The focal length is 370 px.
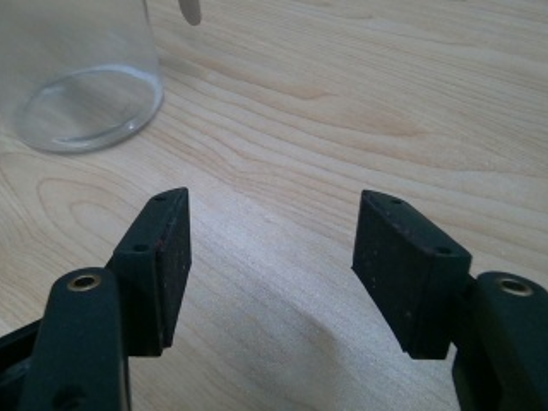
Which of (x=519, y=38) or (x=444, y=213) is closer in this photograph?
(x=444, y=213)

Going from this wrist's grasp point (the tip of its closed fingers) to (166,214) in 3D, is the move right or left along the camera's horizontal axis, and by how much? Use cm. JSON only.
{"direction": "left", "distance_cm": 2.4}

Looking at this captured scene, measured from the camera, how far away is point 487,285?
69 millimetres

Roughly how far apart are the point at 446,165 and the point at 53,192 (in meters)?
0.17

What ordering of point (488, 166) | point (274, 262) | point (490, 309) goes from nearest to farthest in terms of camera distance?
point (490, 309) < point (274, 262) < point (488, 166)

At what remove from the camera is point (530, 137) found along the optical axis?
189 mm

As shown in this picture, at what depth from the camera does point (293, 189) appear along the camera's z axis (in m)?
0.16

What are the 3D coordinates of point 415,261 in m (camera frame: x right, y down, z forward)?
(0.028, 0.011, 0.077)

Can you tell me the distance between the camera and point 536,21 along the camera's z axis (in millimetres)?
263

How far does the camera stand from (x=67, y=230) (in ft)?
0.46

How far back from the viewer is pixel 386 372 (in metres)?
0.12

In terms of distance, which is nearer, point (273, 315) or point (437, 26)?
point (273, 315)

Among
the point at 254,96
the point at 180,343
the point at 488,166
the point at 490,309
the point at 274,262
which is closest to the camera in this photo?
the point at 490,309

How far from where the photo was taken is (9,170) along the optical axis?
156mm

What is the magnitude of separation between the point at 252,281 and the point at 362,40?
0.18 meters

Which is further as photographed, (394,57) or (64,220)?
(394,57)

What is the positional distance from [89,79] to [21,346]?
12.2cm

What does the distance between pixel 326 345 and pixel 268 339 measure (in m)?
0.02

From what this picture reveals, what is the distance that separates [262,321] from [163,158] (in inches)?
3.41

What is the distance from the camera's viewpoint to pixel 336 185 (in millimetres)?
162

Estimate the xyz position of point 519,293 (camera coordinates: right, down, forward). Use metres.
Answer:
(0.042, 0.015, 0.068)

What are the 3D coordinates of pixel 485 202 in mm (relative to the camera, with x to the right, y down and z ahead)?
(87, -1, 161)

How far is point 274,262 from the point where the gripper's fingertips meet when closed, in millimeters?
28

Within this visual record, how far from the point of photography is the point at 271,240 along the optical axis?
0.468ft

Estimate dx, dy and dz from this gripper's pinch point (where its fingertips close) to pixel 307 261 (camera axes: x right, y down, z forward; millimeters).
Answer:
(13, 14, 26)

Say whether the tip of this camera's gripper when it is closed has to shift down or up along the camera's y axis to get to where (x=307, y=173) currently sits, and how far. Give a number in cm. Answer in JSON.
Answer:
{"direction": "up", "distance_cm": 2.0}

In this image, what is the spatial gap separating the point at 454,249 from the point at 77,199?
0.453 ft
